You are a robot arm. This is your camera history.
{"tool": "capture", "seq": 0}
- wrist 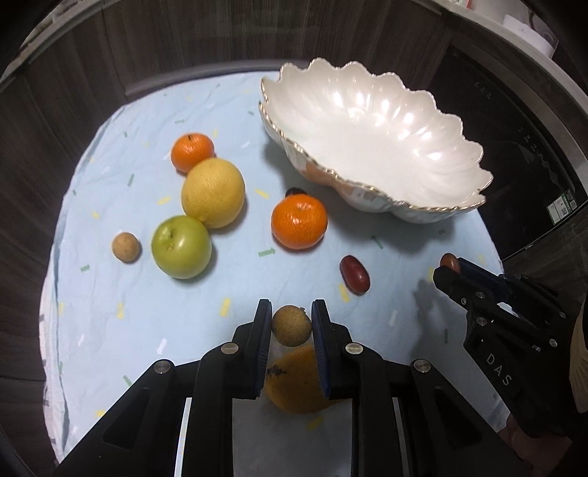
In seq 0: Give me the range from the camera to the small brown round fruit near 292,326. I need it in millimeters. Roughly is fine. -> Maybe 111 mm.
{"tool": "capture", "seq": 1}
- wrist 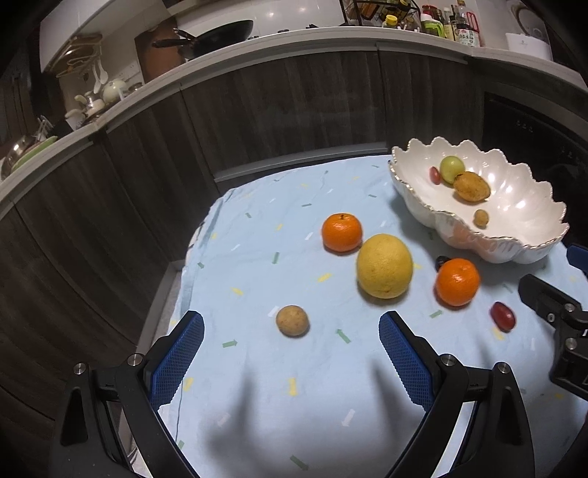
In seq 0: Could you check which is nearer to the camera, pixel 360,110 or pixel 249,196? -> Pixel 249,196, it seems.
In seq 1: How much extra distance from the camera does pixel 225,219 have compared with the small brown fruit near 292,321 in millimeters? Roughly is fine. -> Just about 167 mm.
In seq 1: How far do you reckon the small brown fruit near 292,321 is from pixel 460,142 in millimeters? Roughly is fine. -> Looks like 884 mm.
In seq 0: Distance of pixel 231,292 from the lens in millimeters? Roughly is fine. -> Roughly 173 mm.
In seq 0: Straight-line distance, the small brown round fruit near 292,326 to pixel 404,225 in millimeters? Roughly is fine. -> Looks like 170 mm.
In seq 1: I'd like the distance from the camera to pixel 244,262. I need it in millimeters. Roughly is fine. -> Close to 268 mm.
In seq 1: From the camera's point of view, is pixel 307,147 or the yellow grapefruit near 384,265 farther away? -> Pixel 307,147 is the farther one.
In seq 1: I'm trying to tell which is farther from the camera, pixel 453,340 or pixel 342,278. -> That would be pixel 342,278.
